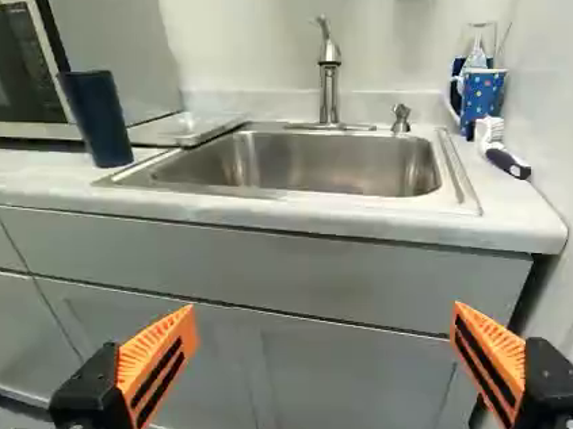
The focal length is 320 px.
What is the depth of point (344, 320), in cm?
56.3
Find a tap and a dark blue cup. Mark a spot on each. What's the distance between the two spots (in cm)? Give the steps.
Tap: pixel (328, 77), depth ≈ 80.6 cm
Dark blue cup: pixel (95, 121), depth ≈ 59.4 cm
Offset in the image plane ≈ 47.2 cm
Depth offset = 80.6 − 59.4 = 21.2 cm
Straight-line distance = √(offset in the image plane² + depth offset²) = √(47.2² + 21.2²) = 51.7 cm
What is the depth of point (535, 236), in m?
0.41
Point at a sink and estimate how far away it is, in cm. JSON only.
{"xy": [297, 163], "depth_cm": 91.9}
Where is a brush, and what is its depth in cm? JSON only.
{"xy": [505, 154], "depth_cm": 58.1}
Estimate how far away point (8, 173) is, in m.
0.63
